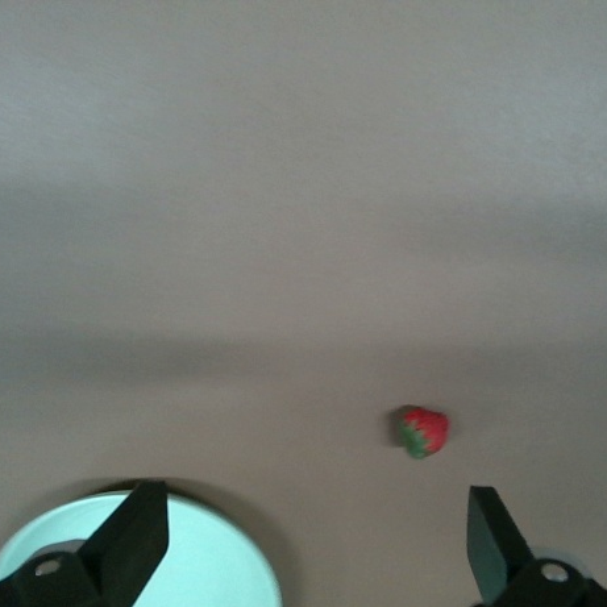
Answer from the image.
Centering the claw on the pale mint-green round plate seen at [208, 593] means moving it 96mm left and 159mm down.
The approach depth from the fingertips to the pale mint-green round plate seen at [208, 593] is about 201mm.
